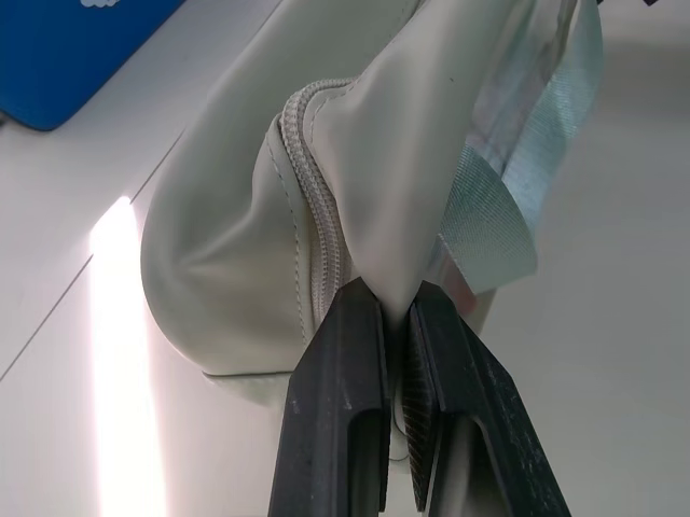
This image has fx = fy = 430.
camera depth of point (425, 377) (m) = 0.07
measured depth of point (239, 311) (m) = 0.11
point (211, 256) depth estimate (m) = 0.10
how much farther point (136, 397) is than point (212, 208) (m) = 0.12
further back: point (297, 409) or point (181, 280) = point (181, 280)
